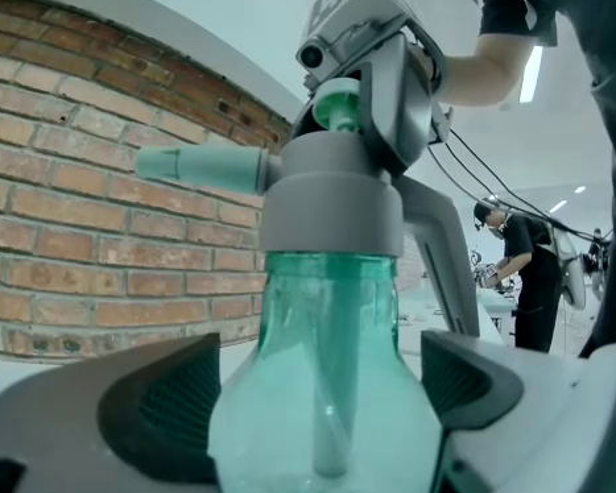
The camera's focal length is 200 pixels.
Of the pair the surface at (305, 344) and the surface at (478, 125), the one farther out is the surface at (478, 125).
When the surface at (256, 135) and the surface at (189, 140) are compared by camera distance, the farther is the surface at (256, 135).
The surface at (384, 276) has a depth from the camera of 8.4 centimetres.
